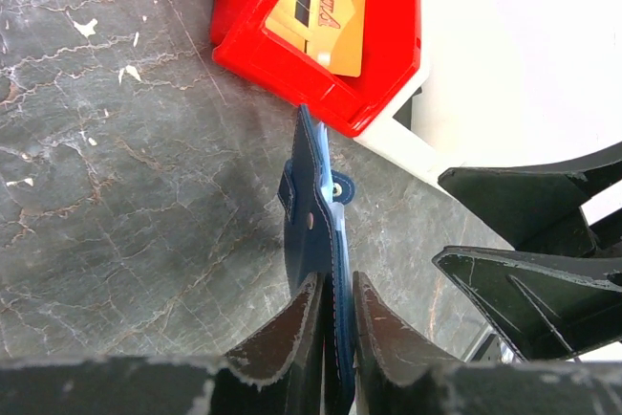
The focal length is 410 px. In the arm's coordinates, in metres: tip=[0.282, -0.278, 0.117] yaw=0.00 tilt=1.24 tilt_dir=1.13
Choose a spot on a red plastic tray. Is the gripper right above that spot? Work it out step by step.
Red plastic tray: at (346, 99)
Going straight down, the gripper lands at: (178, 286)
Gap right in the image ≈ 0.084 m
Gap up in the image ≈ 0.120 m
Image right, in the arm's axes = (cos(yaw), sin(yaw)) = (cos(0.00), sin(0.00)) = (1.000, 0.000)
Image up, in the arm's axes = (-sin(yaw), cos(yaw)) = (0.000, 1.000)
Move = gap right · image right + gap up · image up = 0.084 · (1.000, 0.000) + 0.120 · (0.000, 1.000) = (0.084, 0.120) m
Goal = tip + move = (0.282, -0.278) + (0.084, 0.120) = (0.366, -0.158) m
Length of the move = √(0.084² + 0.120²) = 0.146 m
Lined up (within 0.02 m)? 0.146 ≥ 0.02, so no
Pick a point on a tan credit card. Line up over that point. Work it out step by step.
Tan credit card: at (320, 24)
Going straight down, the gripper lands at: (178, 286)
Gap right in the image ≈ 0.079 m
Gap up in the image ≈ 0.179 m
Image right, in the arm's axes = (cos(yaw), sin(yaw)) = (cos(0.00), sin(0.00)) = (1.000, 0.000)
Image up, in the arm's axes = (-sin(yaw), cos(yaw)) = (0.000, 1.000)
Move = gap right · image right + gap up · image up = 0.079 · (1.000, 0.000) + 0.179 · (0.000, 1.000) = (0.079, 0.179) m
Goal = tip + move = (0.282, -0.278) + (0.079, 0.179) = (0.361, -0.099) m
Length of the move = √(0.079² + 0.179²) = 0.196 m
Lined up already (within 0.02 m)? 0.196 ≥ 0.02, so no
